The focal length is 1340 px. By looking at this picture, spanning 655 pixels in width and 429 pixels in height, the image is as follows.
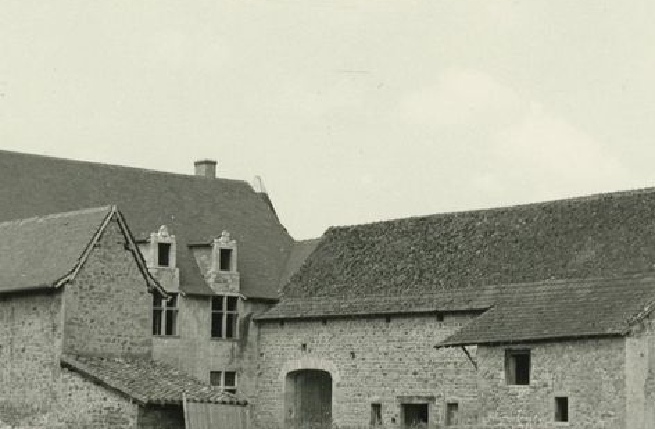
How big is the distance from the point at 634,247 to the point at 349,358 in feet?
30.1

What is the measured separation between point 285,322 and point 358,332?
3063mm

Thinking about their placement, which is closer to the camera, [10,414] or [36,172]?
[10,414]

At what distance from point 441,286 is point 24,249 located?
1165 cm

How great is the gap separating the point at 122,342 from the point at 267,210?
1492cm

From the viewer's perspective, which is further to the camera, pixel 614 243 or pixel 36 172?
pixel 36 172

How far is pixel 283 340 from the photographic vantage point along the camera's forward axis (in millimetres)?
41337

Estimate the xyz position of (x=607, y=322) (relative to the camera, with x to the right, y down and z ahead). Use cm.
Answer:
(681, 263, 3227)

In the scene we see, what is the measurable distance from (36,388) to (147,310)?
349 centimetres

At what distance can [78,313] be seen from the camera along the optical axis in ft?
107

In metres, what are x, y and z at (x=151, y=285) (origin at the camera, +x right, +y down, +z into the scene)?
(-4.51, 1.83, 34.62)

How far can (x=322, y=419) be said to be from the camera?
40.7 m

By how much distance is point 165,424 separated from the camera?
3050cm

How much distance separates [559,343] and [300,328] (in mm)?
10107

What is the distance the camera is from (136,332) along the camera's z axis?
33.9 meters

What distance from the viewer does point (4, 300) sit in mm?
33820

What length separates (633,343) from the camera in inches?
1253

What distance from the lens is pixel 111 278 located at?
3345 centimetres

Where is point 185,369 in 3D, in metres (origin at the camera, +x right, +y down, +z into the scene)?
(-4.30, 4.71, 40.55)

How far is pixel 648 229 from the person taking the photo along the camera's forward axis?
117 ft

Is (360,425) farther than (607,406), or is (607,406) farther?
(360,425)
